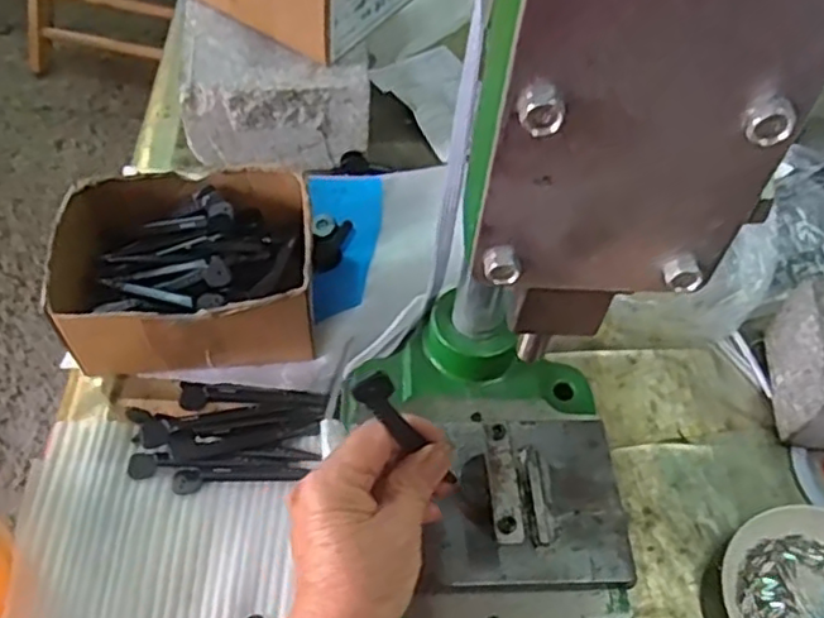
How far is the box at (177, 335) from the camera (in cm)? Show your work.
Edge pixels: (44, 273), (310, 273)
Physical size ≈ 18.0 cm
Size in pixels = 310 - 44 = 266 px
Focal length ≈ 760 px
Distance = focal length × physical size / size in pixels = 760 × 18.0 / 266 = 51.4 cm
